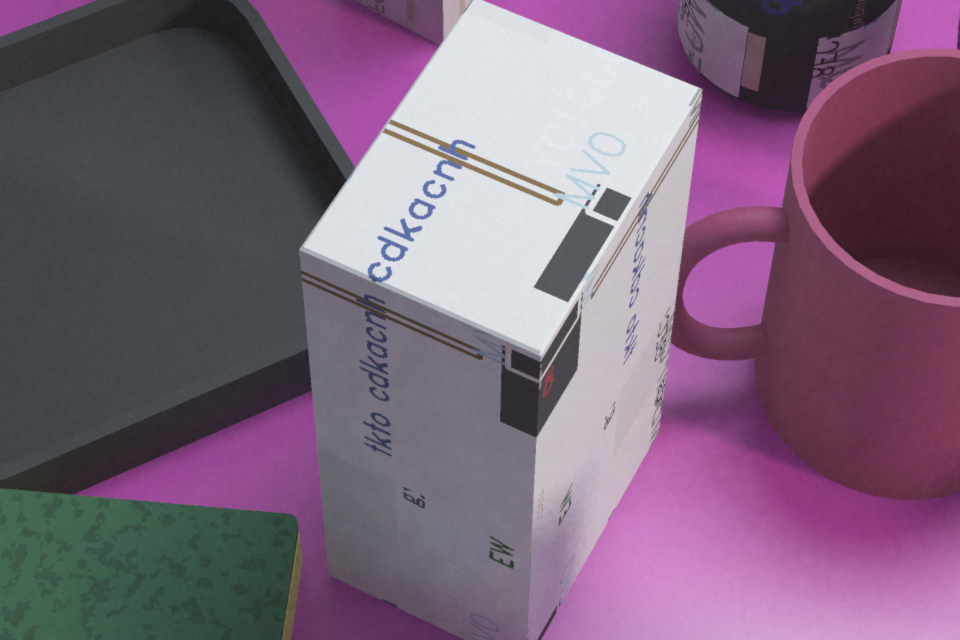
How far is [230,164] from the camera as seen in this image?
0.82m

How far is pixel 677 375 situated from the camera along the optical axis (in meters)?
0.78

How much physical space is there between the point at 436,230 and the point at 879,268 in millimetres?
237

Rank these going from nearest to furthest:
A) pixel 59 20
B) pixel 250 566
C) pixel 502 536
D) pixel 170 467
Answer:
pixel 502 536, pixel 250 566, pixel 170 467, pixel 59 20

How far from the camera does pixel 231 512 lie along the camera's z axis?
2.377ft

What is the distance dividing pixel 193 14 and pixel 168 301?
0.11 m

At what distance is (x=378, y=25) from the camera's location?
0.86m

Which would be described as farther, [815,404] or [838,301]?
[815,404]

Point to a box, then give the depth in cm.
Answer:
(496, 321), 59.3 cm

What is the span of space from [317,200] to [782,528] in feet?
0.61

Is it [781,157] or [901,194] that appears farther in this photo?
[781,157]

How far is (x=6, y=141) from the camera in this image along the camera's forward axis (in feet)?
2.71

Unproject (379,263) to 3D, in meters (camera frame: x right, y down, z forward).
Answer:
(-0.024, -0.013, 0.602)

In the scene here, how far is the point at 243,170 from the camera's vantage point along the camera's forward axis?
32.35 inches

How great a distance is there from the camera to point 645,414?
2.426 ft

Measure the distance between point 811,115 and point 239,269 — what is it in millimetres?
196

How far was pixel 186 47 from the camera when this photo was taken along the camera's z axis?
850 millimetres

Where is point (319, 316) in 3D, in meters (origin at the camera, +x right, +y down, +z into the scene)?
(-0.040, -0.001, 0.625)
